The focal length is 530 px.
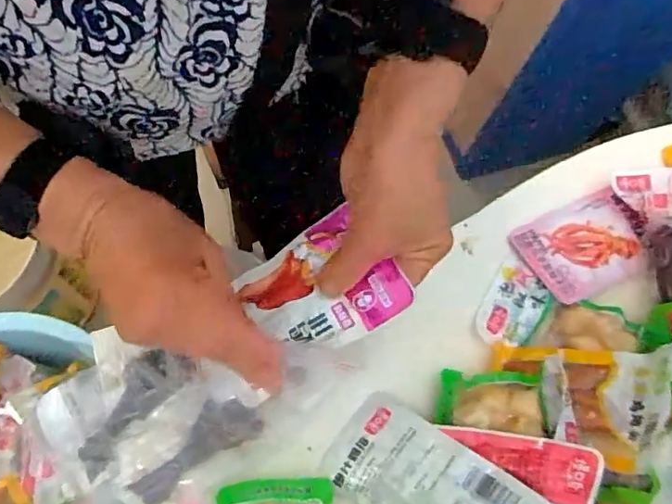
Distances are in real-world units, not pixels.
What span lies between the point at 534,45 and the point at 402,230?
0.28 meters

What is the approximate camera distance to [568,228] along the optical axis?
48.1 cm

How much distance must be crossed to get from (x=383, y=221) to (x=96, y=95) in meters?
0.18

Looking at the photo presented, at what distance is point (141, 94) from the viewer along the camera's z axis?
304mm

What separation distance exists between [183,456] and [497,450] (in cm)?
21.6

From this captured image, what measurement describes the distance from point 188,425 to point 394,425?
5.89 inches

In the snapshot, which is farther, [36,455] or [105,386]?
[36,455]

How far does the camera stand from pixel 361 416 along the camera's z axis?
1.303 ft

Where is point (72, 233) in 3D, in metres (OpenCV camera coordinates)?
(-0.148, -0.010, 0.289)

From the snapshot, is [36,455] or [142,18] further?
[36,455]

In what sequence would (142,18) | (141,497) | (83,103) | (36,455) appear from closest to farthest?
(142,18)
(83,103)
(141,497)
(36,455)

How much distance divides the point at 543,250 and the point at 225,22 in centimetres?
31.7

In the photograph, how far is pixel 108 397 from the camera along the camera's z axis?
36.3 centimetres

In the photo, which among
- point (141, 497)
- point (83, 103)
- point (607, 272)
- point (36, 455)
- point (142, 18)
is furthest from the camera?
point (36, 455)

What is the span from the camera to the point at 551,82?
0.51 meters

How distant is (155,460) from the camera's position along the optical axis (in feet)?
1.16

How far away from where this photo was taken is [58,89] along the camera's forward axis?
30.0cm

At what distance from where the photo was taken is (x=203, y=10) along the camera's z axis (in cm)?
27.4

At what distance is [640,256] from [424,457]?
0.26 meters

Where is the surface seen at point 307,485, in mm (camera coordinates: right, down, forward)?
(-21, 165, 361)

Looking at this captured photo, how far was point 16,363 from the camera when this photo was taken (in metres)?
0.66

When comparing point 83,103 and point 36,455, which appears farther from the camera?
point 36,455

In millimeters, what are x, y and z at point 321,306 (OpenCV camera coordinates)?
(-11, 37, 351)
